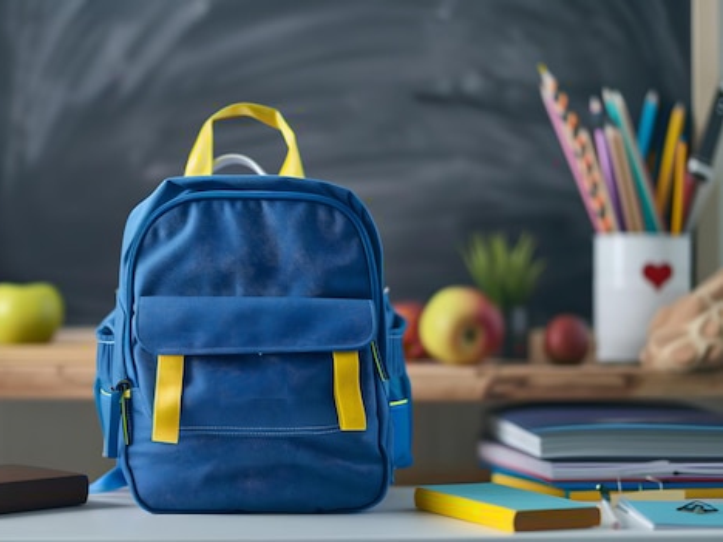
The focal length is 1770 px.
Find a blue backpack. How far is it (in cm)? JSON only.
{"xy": [251, 345], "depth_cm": 124.9}
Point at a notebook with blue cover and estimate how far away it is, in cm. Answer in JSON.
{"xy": [505, 507], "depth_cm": 119.5}
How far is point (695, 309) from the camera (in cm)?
167.5
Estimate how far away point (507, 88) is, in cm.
189.5
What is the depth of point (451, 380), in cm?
165.4
